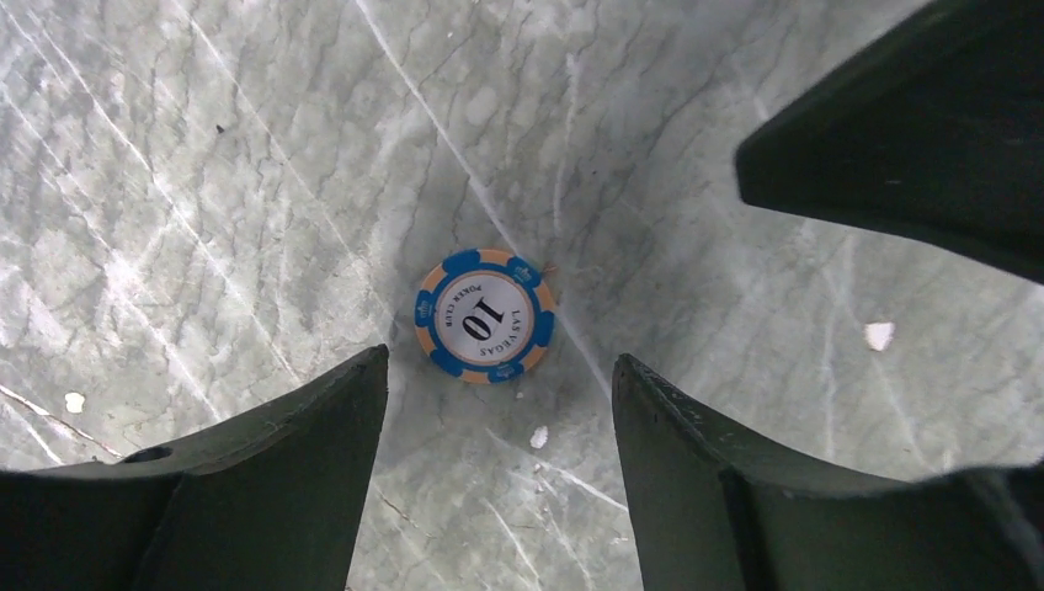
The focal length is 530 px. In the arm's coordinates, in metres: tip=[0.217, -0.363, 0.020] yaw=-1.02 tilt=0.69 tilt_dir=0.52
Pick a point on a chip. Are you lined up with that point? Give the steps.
Chip: at (484, 313)
Spot straight below the gripper: (499, 353)
Error right in the image ≈ -0.004 m
Error up in the image ≈ 0.012 m
Image right, in the arm's axes = (cos(yaw), sin(yaw)) = (cos(-1.02), sin(-1.02)) = (0.523, -0.852)
Image up, in the arm's axes = (-sin(yaw), cos(yaw)) = (0.852, 0.523)
Move = error right · image right + error up · image up = -0.004 · (0.523, -0.852) + 0.012 · (0.852, 0.523) = (0.008, 0.010) m
New position = tip + move = (0.217, -0.363) + (0.008, 0.010) = (0.225, -0.353) m
Distance to move = √(0.008² + 0.010²) = 0.013 m
Lined up (within 0.02 m)? 0.013 < 0.02, so yes
